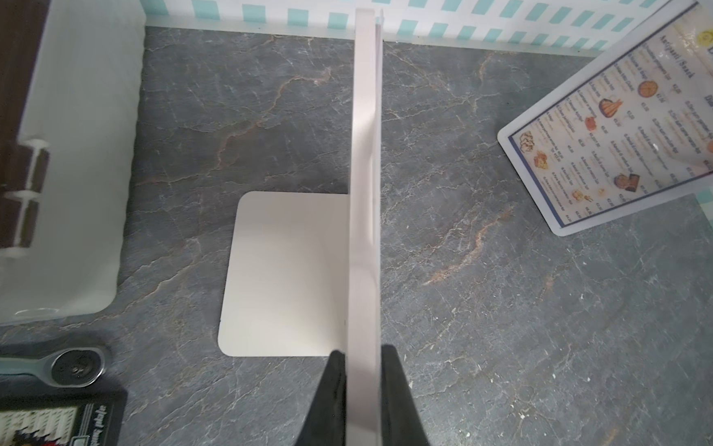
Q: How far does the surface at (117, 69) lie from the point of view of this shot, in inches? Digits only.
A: 9.5
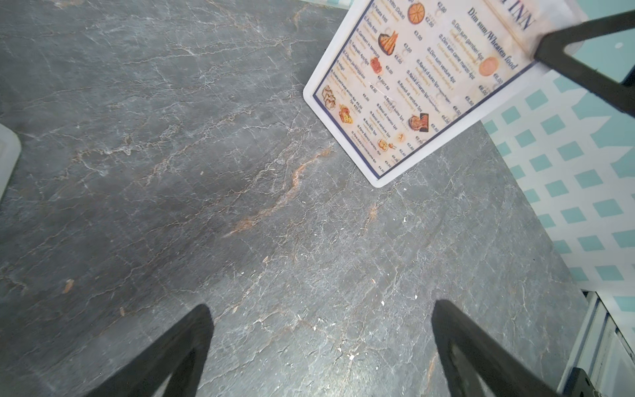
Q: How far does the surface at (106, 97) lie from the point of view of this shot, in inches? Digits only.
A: 8.4
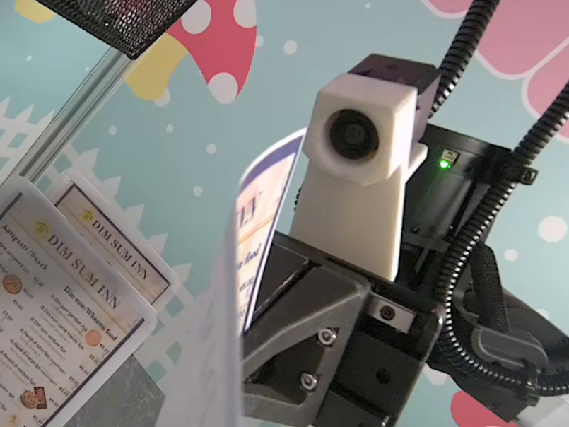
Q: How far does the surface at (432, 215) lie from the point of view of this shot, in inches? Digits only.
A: 11.0
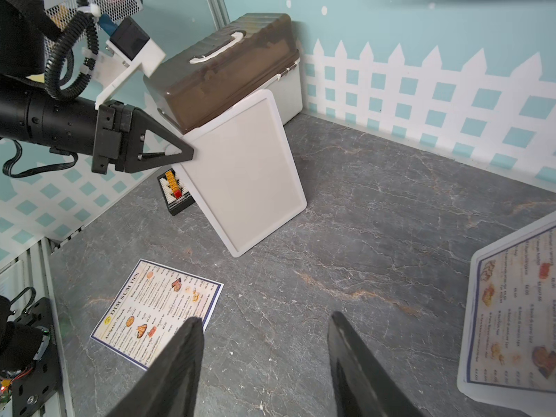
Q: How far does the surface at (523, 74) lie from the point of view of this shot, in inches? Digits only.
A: 14.0
